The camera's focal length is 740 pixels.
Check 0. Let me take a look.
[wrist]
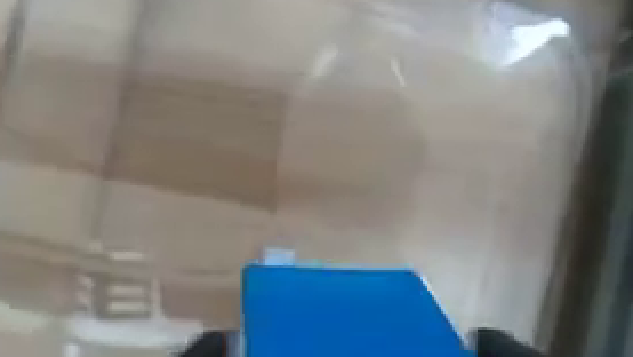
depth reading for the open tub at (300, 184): 236 millimeters
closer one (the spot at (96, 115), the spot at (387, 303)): The spot at (387, 303)
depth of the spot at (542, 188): 246 millimeters
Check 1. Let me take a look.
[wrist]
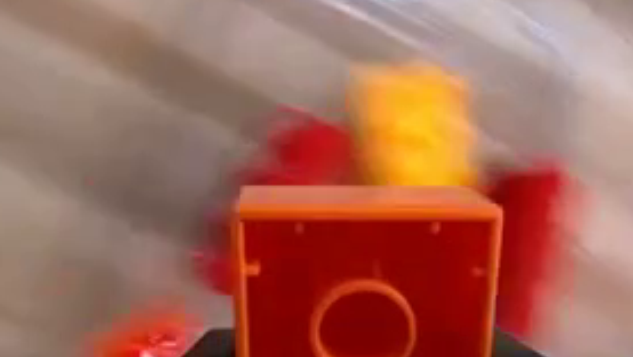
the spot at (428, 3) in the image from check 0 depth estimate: 241 millimeters
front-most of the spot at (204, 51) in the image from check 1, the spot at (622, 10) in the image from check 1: The spot at (204, 51) in the image from check 1
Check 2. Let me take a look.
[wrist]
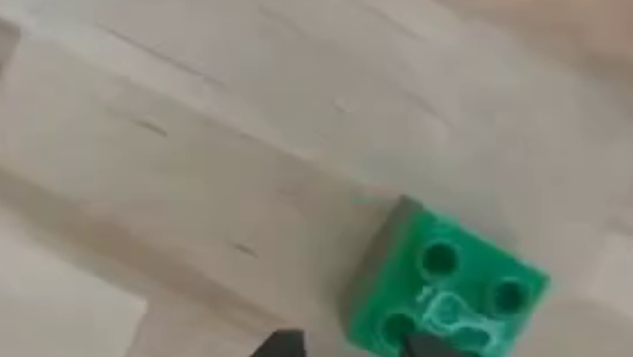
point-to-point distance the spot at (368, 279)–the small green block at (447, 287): 18 millimeters
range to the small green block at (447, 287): 156 millimeters
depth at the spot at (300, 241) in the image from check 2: 172 millimeters
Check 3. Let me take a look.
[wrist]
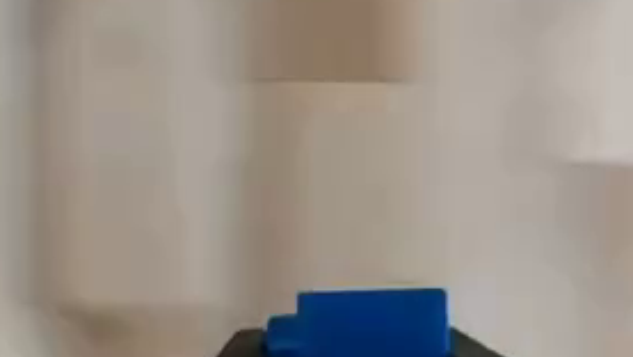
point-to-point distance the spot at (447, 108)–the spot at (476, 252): 36 millimeters
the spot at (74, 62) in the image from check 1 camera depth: 255 millimeters
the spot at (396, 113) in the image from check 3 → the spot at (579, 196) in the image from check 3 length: 53 millimeters
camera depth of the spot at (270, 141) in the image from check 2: 169 millimeters
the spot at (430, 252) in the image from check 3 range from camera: 181 millimeters
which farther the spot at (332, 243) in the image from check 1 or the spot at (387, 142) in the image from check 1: The spot at (387, 142) in the image from check 1
